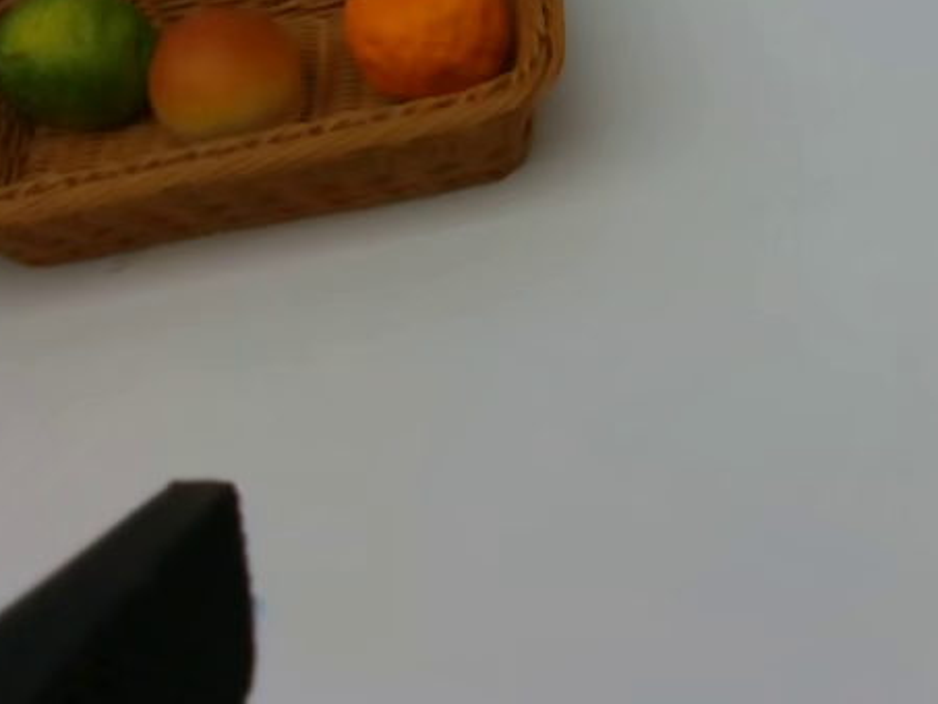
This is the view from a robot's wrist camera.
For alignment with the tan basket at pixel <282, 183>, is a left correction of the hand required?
yes

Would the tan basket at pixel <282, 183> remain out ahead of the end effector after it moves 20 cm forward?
yes

